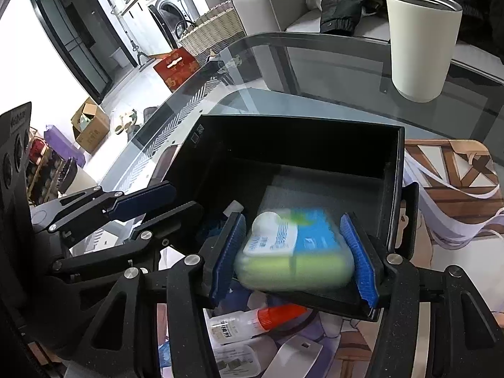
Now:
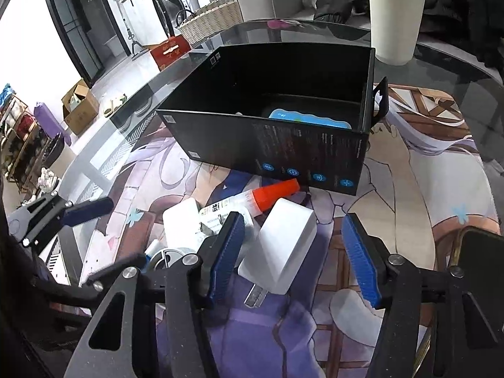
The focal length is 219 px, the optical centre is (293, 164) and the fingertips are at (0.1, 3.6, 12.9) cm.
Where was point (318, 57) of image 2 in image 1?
[330, 138]
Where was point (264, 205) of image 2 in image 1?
[269, 326]
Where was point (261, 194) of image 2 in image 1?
[266, 316]
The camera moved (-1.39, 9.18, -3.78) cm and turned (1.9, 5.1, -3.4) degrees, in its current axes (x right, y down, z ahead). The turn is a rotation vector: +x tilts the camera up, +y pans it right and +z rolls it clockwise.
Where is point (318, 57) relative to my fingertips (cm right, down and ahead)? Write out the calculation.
In image 1: (330, 138)
Lens distortion: too large to triangulate
Estimated depth ≈ 19.8 cm
Right of the camera ≈ 2.5 cm
Down from the camera ≈ -10.7 cm
Offset = (right, down, depth) − fingertips = (2.5, -10.7, 19.8) − (0.1, 3.6, 12.9) = (2.4, -14.3, 6.9) cm
Between the fingers? no
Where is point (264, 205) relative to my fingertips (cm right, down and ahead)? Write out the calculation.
In image 1: (269, 326)
Lens distortion: too large to triangulate
Estimated depth ≈ 15.9 cm
Right of the camera = (x − centre x) × depth / focal length = (264 − 293) × 15.9 / 219 = -2.1 cm
Down from the camera = (y − centre y) × depth / focal length = (205 − 164) × 15.9 / 219 = 3.0 cm
Offset = (right, down, depth) − fingertips = (-2.1, 3.0, 15.9) − (0.1, 3.6, 12.9) = (-2.2, -0.6, 3.0) cm
Between the fingers? no
